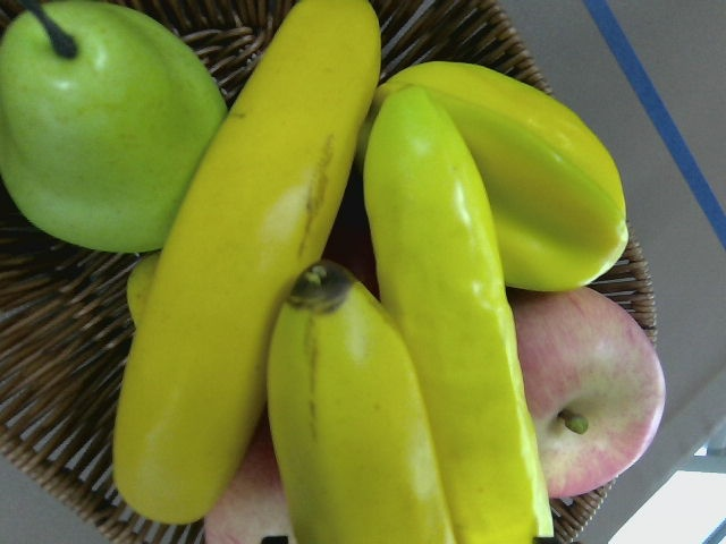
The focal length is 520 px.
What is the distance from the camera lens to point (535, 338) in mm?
183

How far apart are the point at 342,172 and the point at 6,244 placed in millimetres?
130

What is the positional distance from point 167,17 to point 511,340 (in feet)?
0.553

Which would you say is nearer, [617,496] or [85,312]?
[85,312]

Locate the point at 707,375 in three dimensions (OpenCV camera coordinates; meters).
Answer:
(0.195, 0.060, 0.295)

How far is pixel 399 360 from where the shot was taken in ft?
0.420

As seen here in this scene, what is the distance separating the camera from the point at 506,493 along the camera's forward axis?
14.0 cm

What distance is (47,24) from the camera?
114 millimetres

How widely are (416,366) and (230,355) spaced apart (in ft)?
0.160

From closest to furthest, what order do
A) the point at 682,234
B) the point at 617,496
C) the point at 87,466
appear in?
the point at 87,466, the point at 682,234, the point at 617,496

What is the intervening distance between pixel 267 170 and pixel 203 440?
0.245 ft

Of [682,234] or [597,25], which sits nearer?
[597,25]

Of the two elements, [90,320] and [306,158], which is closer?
[306,158]

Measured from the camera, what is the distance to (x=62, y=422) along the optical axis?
0.628 feet

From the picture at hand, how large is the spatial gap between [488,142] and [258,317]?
89 millimetres

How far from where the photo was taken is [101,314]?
0.209 m

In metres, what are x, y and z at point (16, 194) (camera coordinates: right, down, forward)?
(-0.100, -0.022, 0.150)

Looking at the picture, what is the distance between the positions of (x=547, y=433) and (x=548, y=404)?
0.044ft

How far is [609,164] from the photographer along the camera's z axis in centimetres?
17.9

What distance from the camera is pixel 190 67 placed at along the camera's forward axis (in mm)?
158

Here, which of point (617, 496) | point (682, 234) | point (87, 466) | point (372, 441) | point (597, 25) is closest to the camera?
point (372, 441)

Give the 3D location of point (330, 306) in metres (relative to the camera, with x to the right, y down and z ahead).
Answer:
(-0.008, 0.009, 0.126)

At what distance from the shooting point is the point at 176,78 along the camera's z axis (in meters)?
0.146
